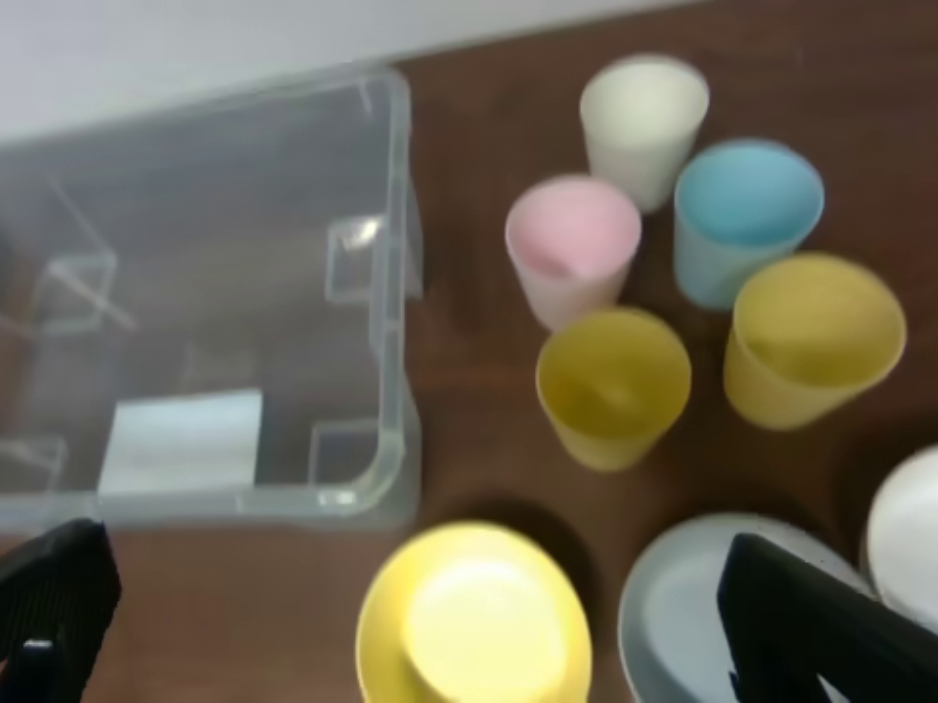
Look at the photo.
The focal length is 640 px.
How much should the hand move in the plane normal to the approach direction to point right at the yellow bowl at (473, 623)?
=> right: 1 inch / down: 9 inches
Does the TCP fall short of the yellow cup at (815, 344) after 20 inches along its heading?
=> no
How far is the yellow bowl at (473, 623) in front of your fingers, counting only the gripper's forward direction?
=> 8 inches
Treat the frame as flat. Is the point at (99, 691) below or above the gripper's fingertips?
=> below
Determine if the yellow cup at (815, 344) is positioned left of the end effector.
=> no
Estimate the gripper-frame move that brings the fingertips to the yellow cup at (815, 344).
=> right: 9 inches / down: 3 inches / forward: 10 inches
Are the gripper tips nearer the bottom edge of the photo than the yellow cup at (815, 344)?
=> yes
